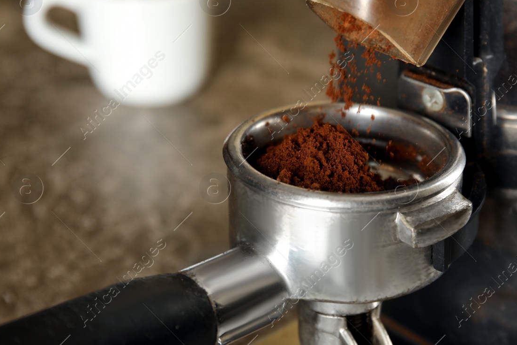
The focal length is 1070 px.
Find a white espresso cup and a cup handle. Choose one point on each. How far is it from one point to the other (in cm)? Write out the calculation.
White espresso cup: pixel (132, 26), depth ≈ 48.9 cm
Cup handle: pixel (52, 30), depth ≈ 49.7 cm
Offset in the image plane ≈ 3.9 cm
Depth offset = 49.7 - 48.9 = 0.8 cm
Distance = √(offset in the image plane² + depth offset²) = √(3.9² + 0.8²) = 4.0 cm
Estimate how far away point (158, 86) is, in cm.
50.8
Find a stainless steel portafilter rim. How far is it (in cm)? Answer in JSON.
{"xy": [352, 120], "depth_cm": 29.6}
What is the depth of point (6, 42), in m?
0.562
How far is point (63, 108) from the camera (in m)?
0.501
